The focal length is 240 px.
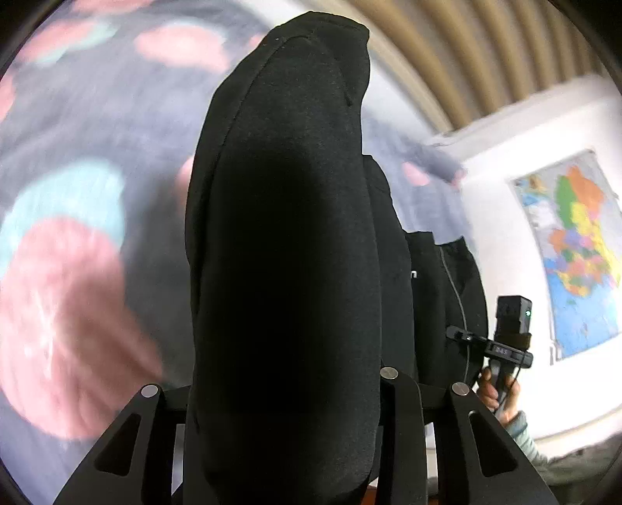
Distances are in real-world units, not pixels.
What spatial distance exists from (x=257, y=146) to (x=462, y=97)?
1.139 meters

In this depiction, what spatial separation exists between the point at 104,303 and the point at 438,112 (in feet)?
3.989

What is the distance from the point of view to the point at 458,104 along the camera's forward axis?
720 mm

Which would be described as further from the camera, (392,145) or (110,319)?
(392,145)

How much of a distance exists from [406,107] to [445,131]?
10.53 inches

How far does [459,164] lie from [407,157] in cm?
26.8

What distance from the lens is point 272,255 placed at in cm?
6.4

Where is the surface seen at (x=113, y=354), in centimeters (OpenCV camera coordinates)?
(-15.8, 7.7, 13.4)

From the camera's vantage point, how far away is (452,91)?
662 millimetres

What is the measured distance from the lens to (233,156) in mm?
70

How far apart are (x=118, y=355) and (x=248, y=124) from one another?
19.4cm

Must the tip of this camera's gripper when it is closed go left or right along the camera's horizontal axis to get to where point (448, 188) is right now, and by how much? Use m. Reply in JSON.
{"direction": "right", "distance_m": 0.586}

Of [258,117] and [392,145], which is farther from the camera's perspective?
[392,145]

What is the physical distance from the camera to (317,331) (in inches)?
2.41

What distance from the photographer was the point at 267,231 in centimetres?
6.5

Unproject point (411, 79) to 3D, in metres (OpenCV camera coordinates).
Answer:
(0.408, -0.708, 0.659)

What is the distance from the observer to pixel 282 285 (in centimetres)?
6.3

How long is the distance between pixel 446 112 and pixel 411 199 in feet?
1.766

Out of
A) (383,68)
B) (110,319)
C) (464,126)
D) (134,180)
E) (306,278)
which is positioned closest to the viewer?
(306,278)

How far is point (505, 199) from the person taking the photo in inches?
31.99

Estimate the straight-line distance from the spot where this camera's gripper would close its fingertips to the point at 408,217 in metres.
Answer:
0.635

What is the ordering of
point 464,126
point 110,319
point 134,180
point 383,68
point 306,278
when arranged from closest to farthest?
point 306,278 → point 110,319 → point 134,180 → point 383,68 → point 464,126

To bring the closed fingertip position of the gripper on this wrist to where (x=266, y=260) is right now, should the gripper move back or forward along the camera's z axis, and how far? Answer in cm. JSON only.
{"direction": "back", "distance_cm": 6.7}

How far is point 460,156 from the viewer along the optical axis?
2.772ft

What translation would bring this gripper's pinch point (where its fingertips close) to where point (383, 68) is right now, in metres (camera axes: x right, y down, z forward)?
(0.291, -0.764, 0.514)

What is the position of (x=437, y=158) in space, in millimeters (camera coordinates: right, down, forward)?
(562, -441, 848)

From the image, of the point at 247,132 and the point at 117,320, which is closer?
the point at 247,132
